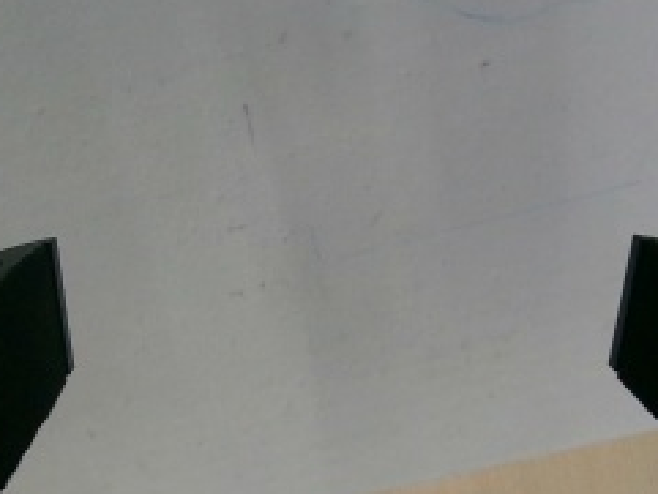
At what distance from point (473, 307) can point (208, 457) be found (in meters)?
0.128

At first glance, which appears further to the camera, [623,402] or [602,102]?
[623,402]

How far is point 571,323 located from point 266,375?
12.7 centimetres

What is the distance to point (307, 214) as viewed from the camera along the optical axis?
0.724ft

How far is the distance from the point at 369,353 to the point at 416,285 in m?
0.034

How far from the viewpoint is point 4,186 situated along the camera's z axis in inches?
7.90

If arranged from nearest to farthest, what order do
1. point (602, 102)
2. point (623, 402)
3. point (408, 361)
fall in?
point (602, 102) < point (408, 361) < point (623, 402)

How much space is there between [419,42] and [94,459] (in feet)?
0.693

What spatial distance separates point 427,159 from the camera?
0.220m

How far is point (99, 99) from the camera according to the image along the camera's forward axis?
19.5 cm

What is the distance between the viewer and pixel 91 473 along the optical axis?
0.249 metres

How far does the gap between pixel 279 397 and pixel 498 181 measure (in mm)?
122

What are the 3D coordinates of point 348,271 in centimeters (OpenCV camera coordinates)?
(0.7, 0.9, 23.2)

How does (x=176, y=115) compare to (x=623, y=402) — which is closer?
(x=176, y=115)

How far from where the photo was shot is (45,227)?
208mm

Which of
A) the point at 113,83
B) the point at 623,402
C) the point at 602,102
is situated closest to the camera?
the point at 113,83

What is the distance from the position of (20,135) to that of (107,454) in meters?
0.137

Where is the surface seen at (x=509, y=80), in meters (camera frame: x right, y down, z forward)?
(0.063, -0.059, 0.214)

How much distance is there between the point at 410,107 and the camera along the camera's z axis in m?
0.212

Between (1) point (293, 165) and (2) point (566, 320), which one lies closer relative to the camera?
(1) point (293, 165)

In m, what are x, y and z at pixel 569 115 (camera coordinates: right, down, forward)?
(0.086, -0.048, 0.222)

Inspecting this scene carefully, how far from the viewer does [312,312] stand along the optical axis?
23.6cm

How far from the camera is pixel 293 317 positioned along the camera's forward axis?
23.5 centimetres
